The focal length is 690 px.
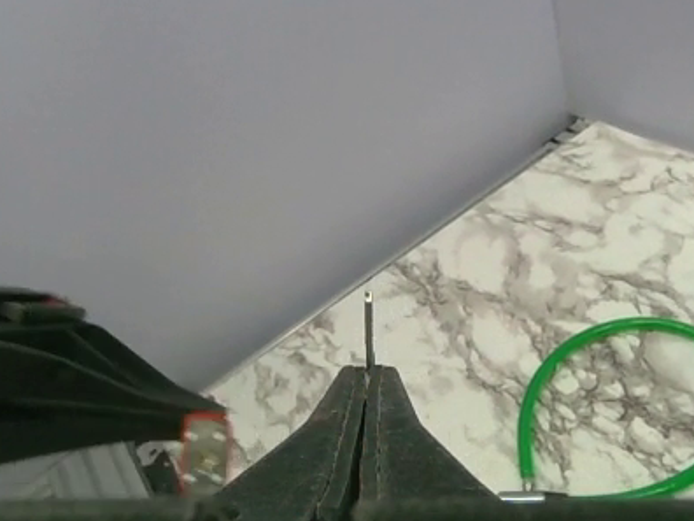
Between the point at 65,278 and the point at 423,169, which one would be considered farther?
the point at 423,169

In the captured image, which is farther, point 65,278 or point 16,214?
point 65,278

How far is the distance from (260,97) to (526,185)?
0.36 metres

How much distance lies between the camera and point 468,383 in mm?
690

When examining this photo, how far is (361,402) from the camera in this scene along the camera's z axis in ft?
0.38

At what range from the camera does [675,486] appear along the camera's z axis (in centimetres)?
53.3

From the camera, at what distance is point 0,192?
652 mm

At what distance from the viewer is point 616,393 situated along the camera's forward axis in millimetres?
620

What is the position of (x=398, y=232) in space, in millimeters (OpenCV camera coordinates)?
(70, -37, 924)

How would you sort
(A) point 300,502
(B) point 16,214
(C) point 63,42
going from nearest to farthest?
(A) point 300,502 → (C) point 63,42 → (B) point 16,214

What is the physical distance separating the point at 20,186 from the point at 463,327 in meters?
0.46

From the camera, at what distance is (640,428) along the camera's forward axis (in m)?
0.59

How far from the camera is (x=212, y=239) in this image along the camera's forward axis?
0.79 metres

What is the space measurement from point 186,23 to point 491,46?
0.39 meters

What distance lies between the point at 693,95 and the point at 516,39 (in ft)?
0.77

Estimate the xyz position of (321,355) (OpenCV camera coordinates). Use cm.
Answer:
(-2.8, 10.9, 79.2)

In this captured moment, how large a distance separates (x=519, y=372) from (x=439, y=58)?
398mm

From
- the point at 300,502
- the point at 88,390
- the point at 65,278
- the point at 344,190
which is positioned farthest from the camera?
the point at 344,190

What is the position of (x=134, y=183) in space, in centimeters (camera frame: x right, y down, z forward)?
(-21.3, -7.7, 71.2)

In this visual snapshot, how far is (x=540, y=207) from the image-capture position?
2.783 feet

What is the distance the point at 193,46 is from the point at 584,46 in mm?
509

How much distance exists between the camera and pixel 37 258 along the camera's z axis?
27.39 inches

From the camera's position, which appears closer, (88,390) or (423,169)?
(88,390)
